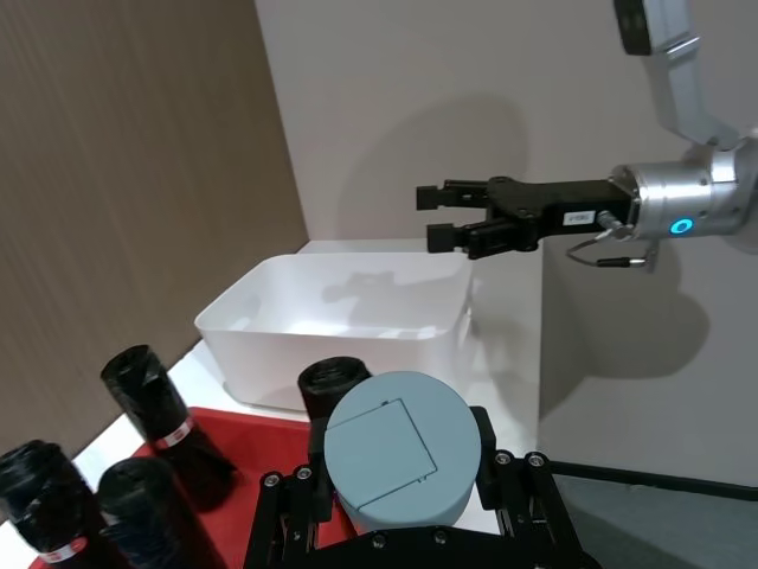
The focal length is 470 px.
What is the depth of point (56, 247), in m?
0.50
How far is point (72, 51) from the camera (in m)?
0.52
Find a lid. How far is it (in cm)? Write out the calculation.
Location: (403, 445)
Endpoints: (325, 454), (480, 445)
Apparent size = sqrt((480 - 325)**2 + (454 - 445)**2) = 155 px
True size ~ 5.0 cm
Distance = focal length * true size / apparent size = 470 * 5.0 / 155 = 15.2 cm
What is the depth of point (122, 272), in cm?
57.9
